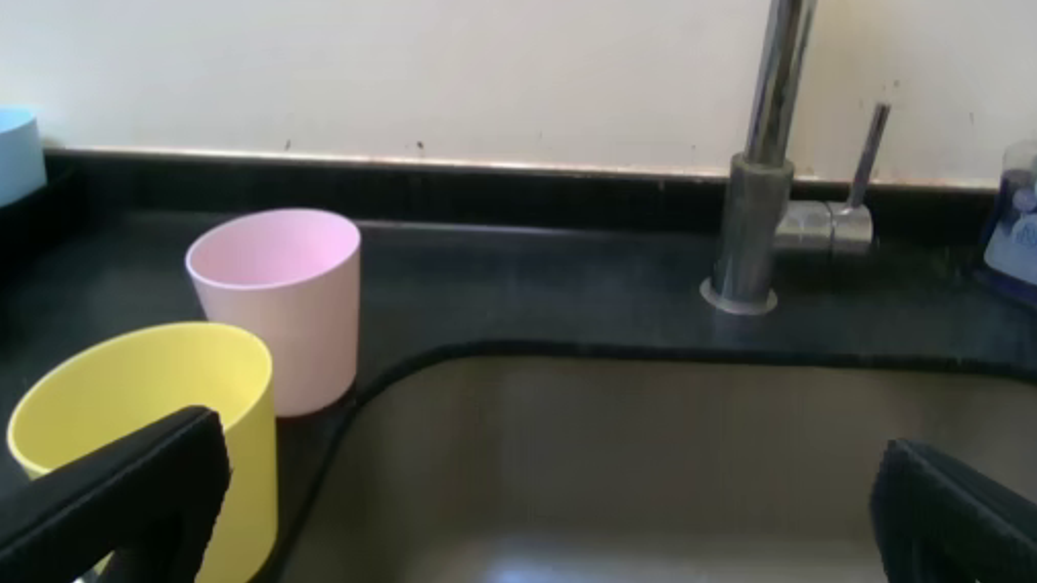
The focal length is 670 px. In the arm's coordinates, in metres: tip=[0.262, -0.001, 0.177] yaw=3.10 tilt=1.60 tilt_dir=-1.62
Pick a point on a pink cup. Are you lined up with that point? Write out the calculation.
Pink cup: pixel (279, 322)
Spot straight below the gripper: below the image
Offset right in the image ≈ -0.122 m
Offset up in the image ≈ 0.167 m
Image right, in the arm's axes = (cos(yaw), sin(yaw)) = (cos(3.10), sin(3.10)) = (-0.999, 0.042)
Image up, in the arm's axes = (-sin(yaw), cos(yaw)) = (-0.042, -0.999)
Move = offset right × image right + offset up × image up = -0.122 × (-0.999, 0.042) + 0.167 × (-0.042, -0.999) = (0.115, -0.172) m
Target = tip + move = (0.262, -0.001) + (0.115, -0.172) = (0.377, -0.173) m
Length of the move = √(0.115² + (-0.172)²) = 0.207 m
Lined up (within 0.02 m)? 0.207 ≥ 0.02, so no
